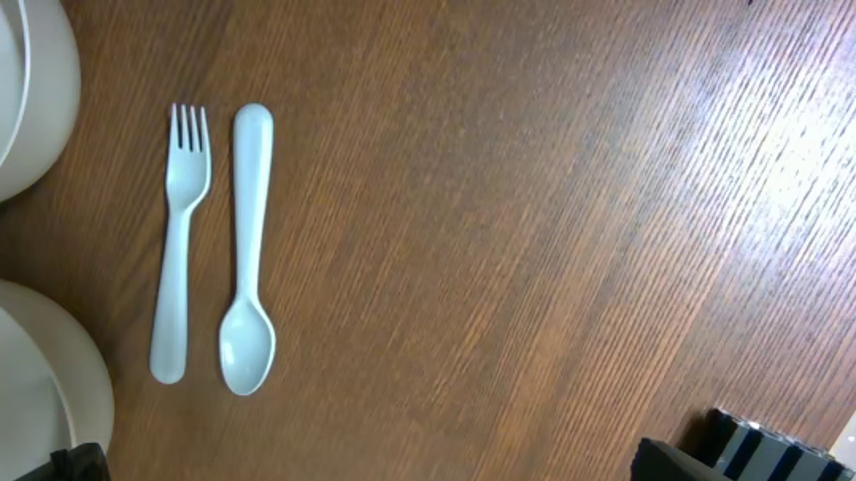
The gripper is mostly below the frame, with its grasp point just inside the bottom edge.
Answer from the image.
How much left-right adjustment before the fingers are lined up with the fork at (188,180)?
From here, 9.7cm left.
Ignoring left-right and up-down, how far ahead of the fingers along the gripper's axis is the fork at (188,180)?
About 21.5cm.
